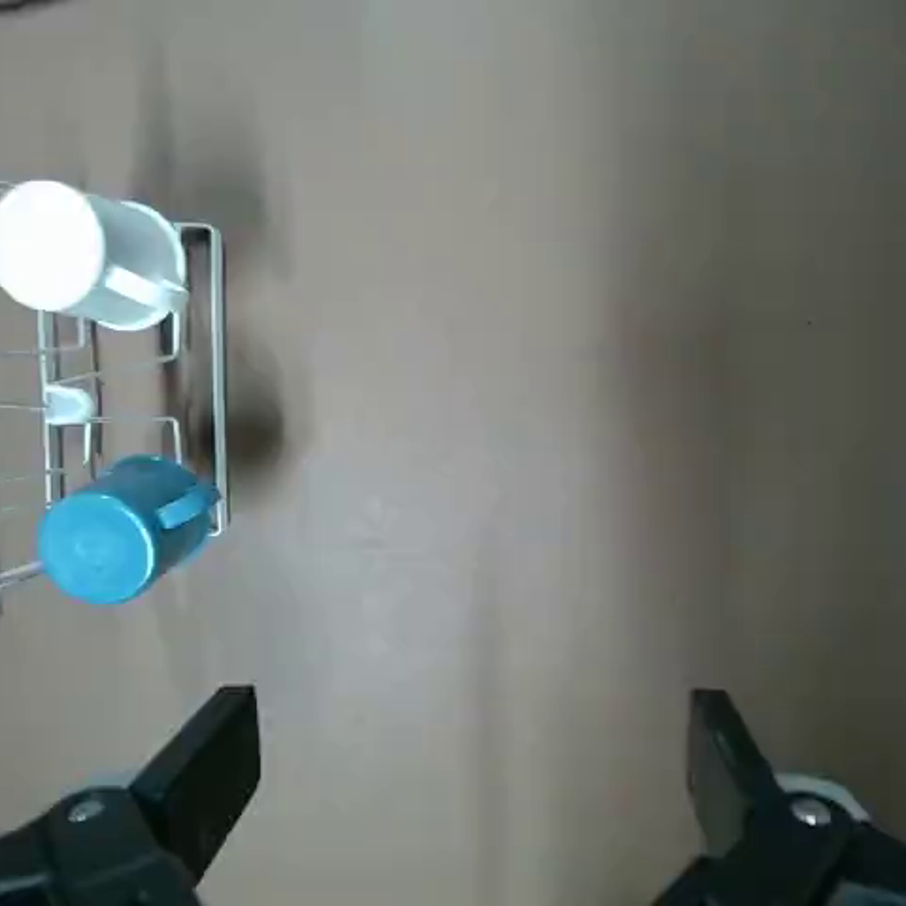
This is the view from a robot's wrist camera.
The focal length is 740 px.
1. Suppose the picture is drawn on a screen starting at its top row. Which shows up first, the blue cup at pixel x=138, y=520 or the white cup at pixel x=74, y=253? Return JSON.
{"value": "the white cup"}
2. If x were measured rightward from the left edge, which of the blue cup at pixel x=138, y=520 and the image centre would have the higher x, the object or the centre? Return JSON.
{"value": "the centre"}
